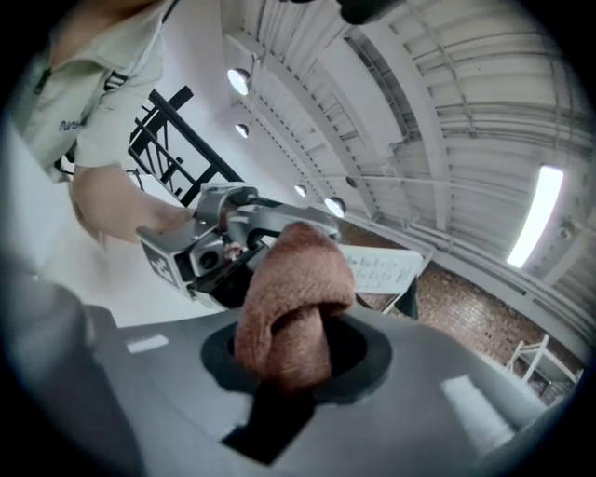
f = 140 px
Input: camera to the point at x=366, y=243 distance pls
(A) 335 cm
(B) 213 cm
Output: A
Input: camera to the point at x=283, y=129 distance pls
(A) 665 cm
(B) 392 cm
Output: B
Input: camera to the point at x=221, y=127 distance pls
(A) 116 cm
(B) 231 cm
(C) 458 cm
(D) 58 cm
Output: C
Input: camera to the point at x=323, y=159 distance pls
(A) 38 cm
(B) 83 cm
(C) 180 cm
(D) 389 cm
Output: D
Input: camera to the point at x=425, y=266 distance pls
(A) 192 cm
(B) 401 cm
Output: A
Input: camera to the point at x=291, y=157 distance pls
(A) 576 cm
(B) 410 cm
(C) 809 cm
Output: A
